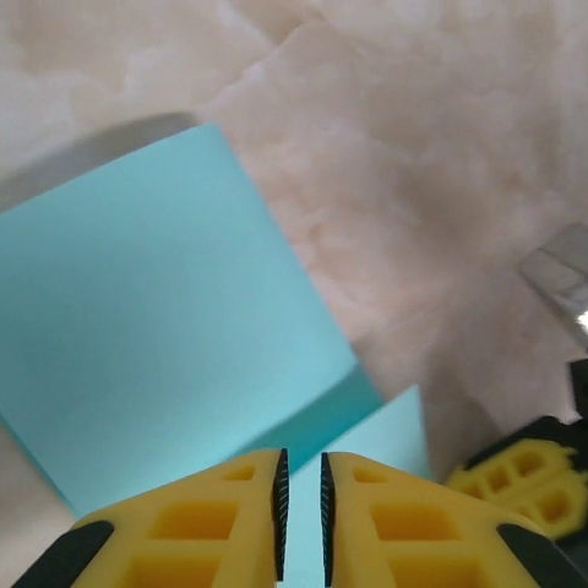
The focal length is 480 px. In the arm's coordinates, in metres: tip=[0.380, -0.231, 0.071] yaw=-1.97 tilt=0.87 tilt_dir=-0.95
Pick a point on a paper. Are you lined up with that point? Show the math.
Paper: at (140, 324)
Spot straight below the gripper: (200, 456)
Gap right in the image ≈ -0.021 m
Gap up in the image ≈ 0.037 m
Image right, in the arm's axes = (cos(yaw), sin(yaw)) = (cos(-1.97), sin(-1.97)) = (-0.389, -0.921)
Image up, in the arm's axes = (-sin(yaw), cos(yaw)) = (0.921, -0.389)
Move = gap right · image right + gap up · image up = -0.021 · (-0.389, -0.921) + 0.037 · (0.921, -0.389) = (0.042, 0.005) m
Target = tip + move = (0.380, -0.231) + (0.042, 0.005) = (0.422, -0.226) m
Length of the move = √(0.042² + 0.005²) = 0.042 m
Lined up (within 0.02 m)? 0.042 ≥ 0.02, so no
